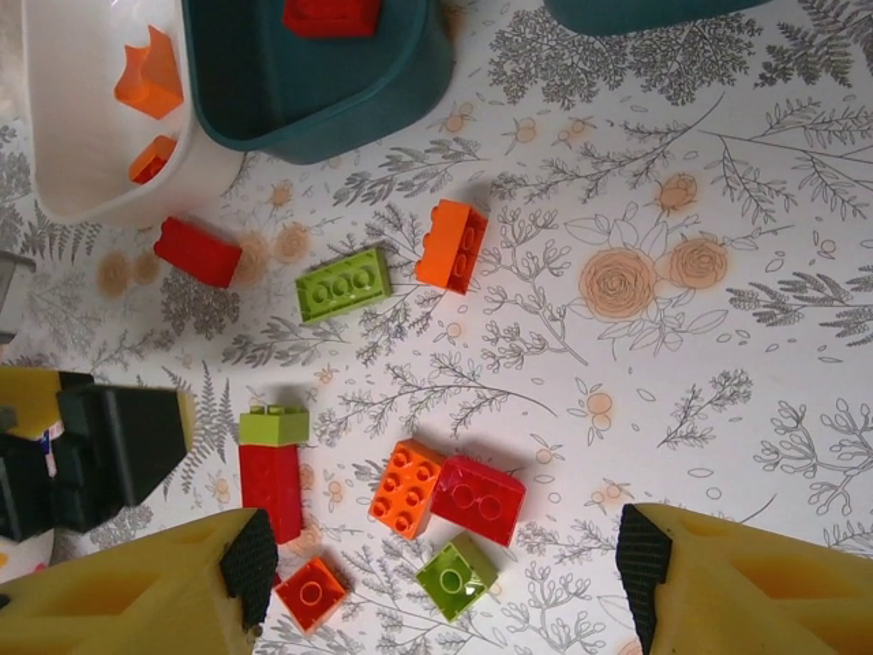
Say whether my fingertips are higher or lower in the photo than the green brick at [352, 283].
lower
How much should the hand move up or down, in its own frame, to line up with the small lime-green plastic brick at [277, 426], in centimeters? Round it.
down 12 cm
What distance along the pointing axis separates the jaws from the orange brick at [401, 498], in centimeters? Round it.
17 cm
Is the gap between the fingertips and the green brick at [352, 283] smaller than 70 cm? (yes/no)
yes
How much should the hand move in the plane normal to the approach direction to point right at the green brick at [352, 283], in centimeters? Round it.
left 6 cm / down 5 cm
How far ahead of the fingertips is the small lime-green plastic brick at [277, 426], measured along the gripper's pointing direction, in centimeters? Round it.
20 cm
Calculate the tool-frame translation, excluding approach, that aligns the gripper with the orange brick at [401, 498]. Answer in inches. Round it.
left 1 in / down 6 in
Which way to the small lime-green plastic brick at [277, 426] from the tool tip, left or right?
left
